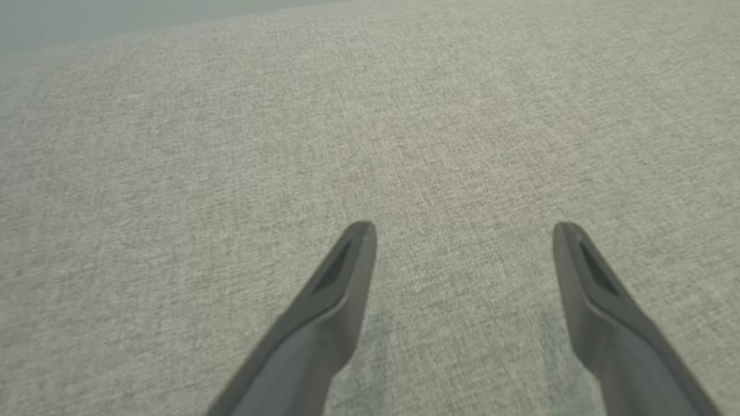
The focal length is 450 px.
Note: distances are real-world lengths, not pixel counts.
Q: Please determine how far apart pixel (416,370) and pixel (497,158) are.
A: 8.6 centimeters.
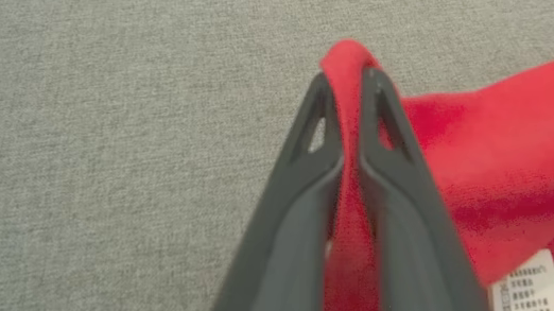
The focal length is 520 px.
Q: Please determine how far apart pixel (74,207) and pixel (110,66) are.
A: 6.7 centimeters.
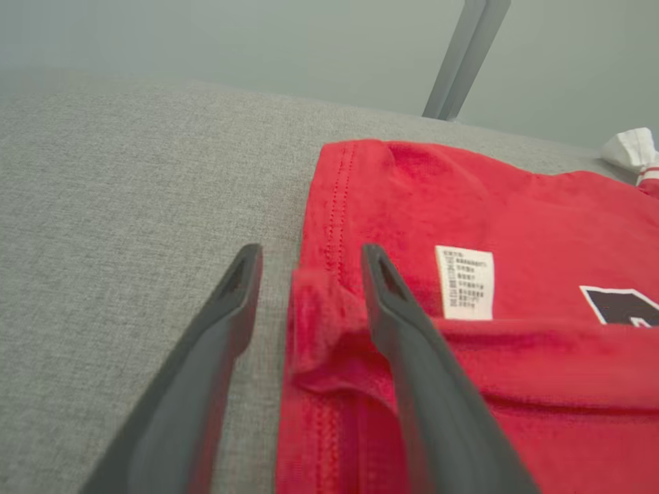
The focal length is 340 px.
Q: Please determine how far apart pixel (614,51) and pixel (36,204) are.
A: 79.1 centimeters.
